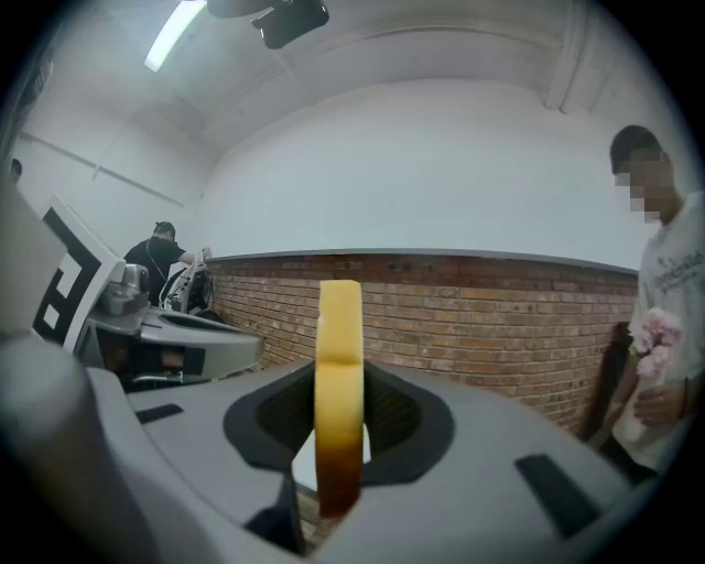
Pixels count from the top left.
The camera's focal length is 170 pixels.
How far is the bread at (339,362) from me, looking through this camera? 9.4cm
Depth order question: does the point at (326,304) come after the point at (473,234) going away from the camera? no
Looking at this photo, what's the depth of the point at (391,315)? 78.8cm
